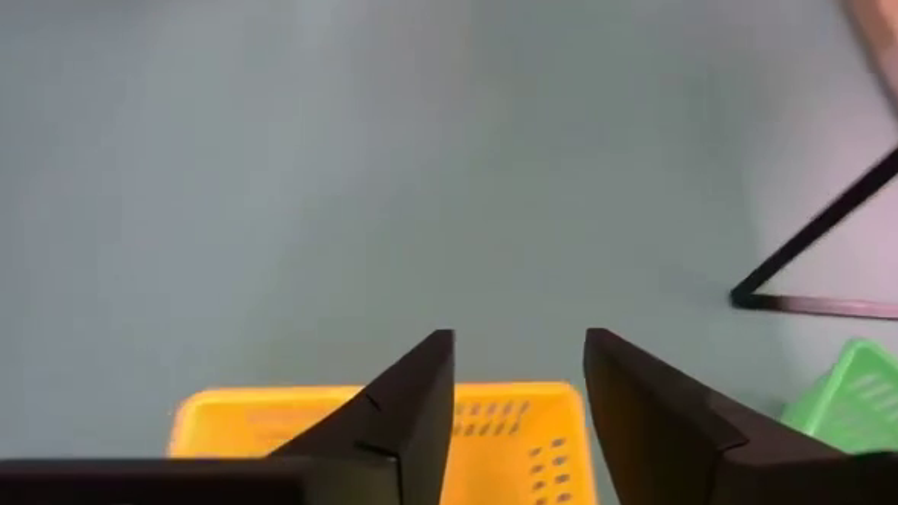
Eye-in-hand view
Estimate the left/right move needed to align the gripper with the green basket at 869,409. [inches]
right by 7.3 inches
distance from camera to the yellow basket at 520,490? [inches]
about 9.2 inches
How much farther forward along the gripper's axis is the green basket at 869,409 than the fingertips? [inches]
about 4.5 inches
